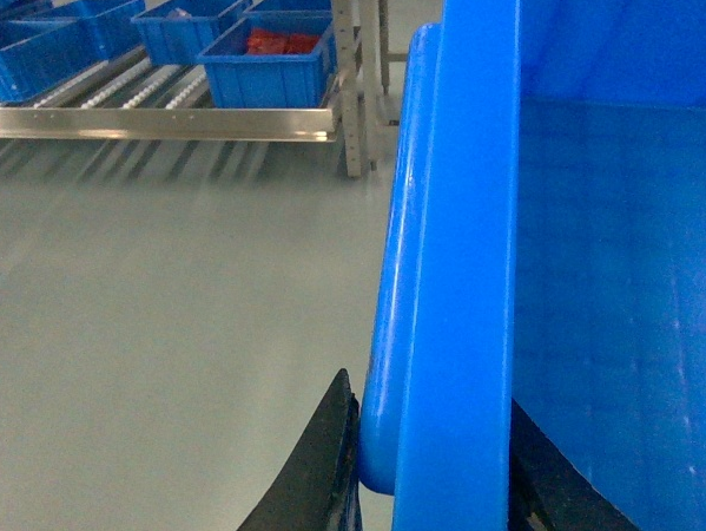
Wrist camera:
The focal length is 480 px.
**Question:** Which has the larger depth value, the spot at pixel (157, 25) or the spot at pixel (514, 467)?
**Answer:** the spot at pixel (157, 25)

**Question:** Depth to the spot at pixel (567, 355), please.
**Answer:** 22.0 centimetres

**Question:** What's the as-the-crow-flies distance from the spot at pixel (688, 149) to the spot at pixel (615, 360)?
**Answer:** 13.0 centimetres

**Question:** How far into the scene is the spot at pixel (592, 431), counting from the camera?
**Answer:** 20.6 centimetres

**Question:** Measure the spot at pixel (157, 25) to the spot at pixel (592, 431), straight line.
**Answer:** 198.4 centimetres

